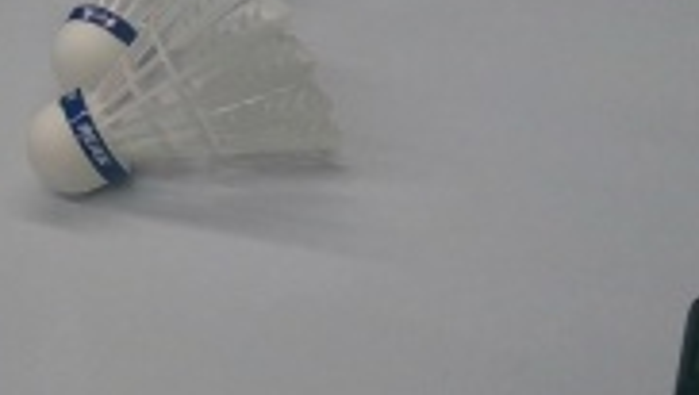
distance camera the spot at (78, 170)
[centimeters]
21.5 centimeters

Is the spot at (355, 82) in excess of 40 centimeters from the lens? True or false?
false

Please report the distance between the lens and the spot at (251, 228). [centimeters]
21.4 centimeters

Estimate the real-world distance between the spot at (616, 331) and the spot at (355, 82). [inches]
4.5 inches

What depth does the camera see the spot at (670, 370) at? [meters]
0.176 meters

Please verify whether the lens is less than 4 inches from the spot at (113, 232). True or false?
false

